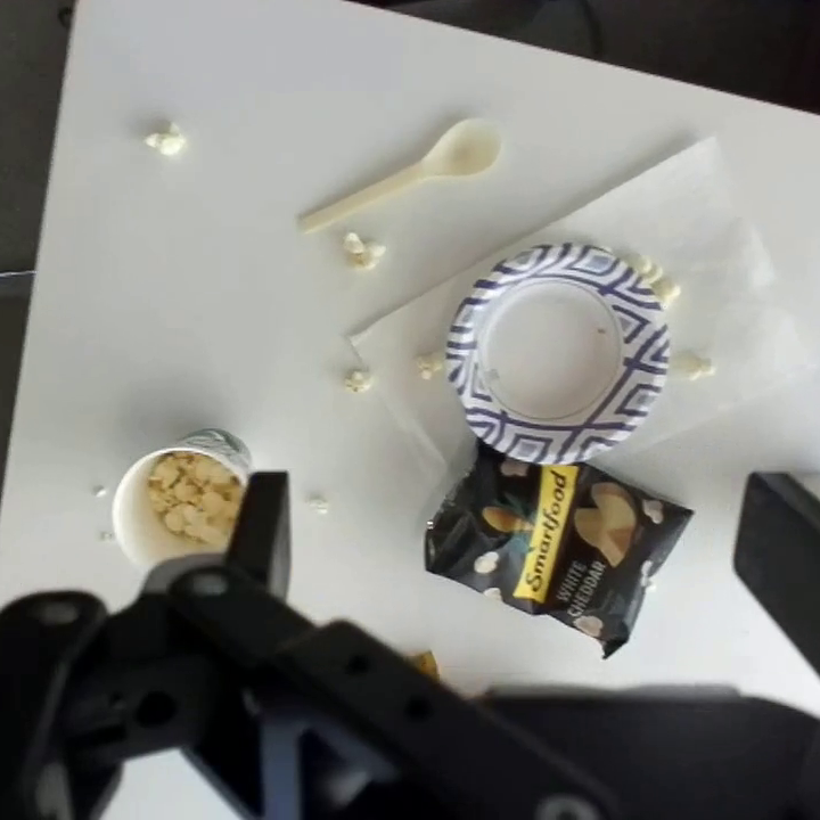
The width across the black popcorn bag at (548, 533) works out to 15.4 centimeters.
The real-world distance between the cup at (148, 544) and the black popcorn bag at (548, 533) is approximately 27.3 centimeters.
